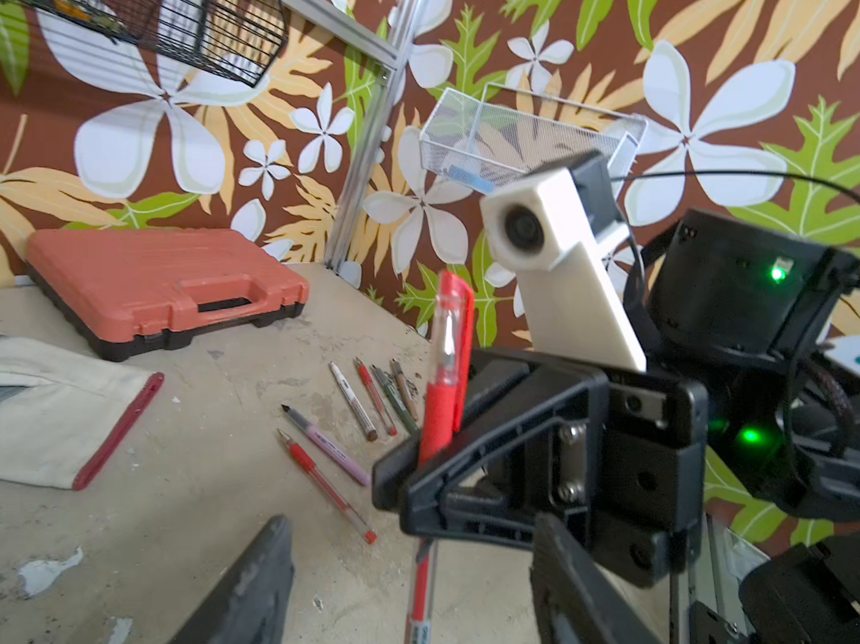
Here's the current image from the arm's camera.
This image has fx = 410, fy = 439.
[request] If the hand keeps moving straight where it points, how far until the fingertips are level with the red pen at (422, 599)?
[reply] 2 cm.
